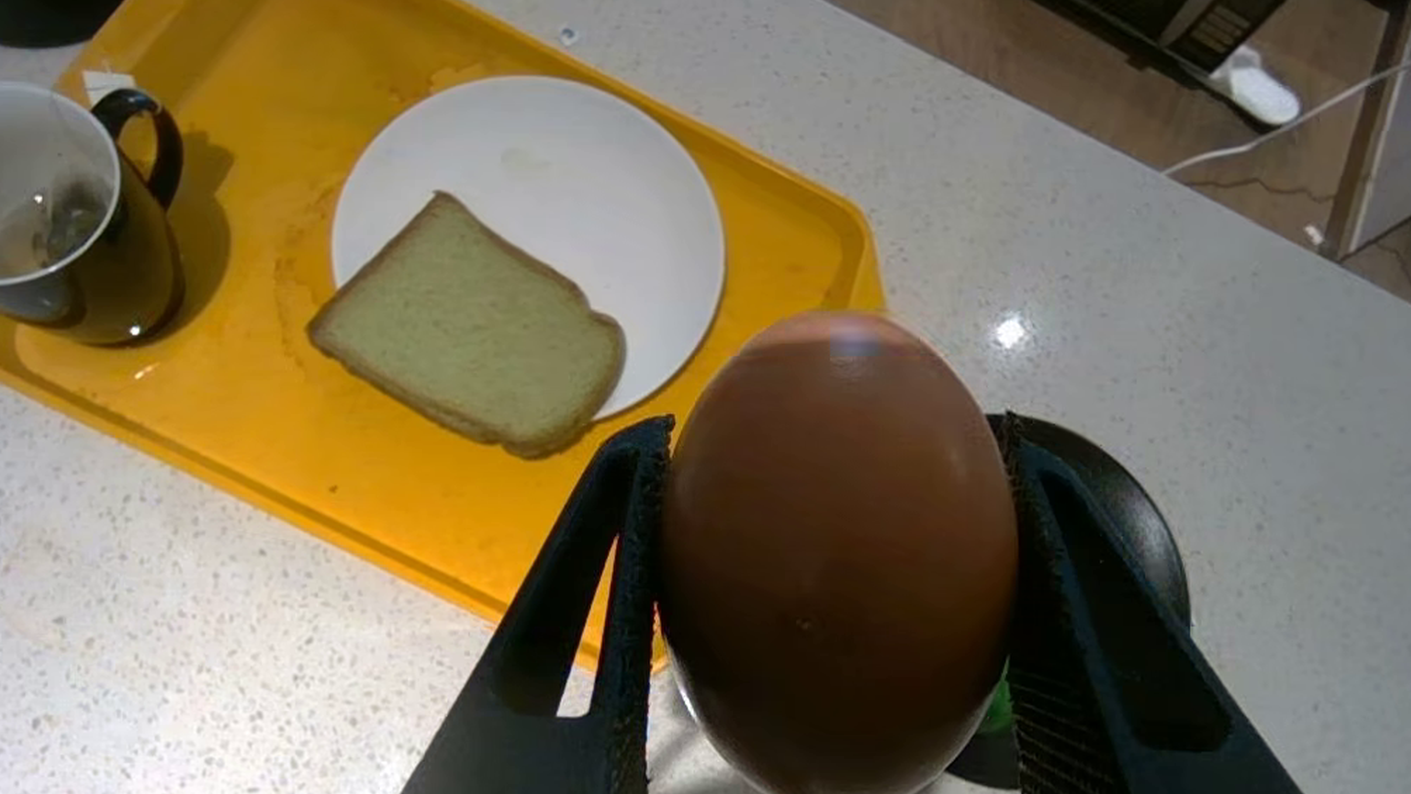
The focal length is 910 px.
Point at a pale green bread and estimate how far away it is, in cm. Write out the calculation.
Location: (462, 324)
Edge pixels: (371, 262), (590, 420)
Size in the image = √((590 − 371)² + (420 − 262)²) = 270 px
Actual size ≈ 13.5 cm
Distance = focal length × actual size / size in the image = 910 × 13.5 / 270 = 45.5 cm
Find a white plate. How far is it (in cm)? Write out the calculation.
Location: (554, 159)
Edge pixels: (374, 139), (713, 311)
Size in the image = √((713 − 374)² + (311 − 139)²) = 380 px
Actual size ≈ 20.0 cm
Distance = focal length × actual size / size in the image = 910 × 20.0 / 380 = 47.9 cm
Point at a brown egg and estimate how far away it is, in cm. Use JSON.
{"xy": [836, 591], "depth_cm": 8.9}
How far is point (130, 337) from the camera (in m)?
0.443
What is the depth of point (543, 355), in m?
0.455
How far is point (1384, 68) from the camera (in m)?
1.679
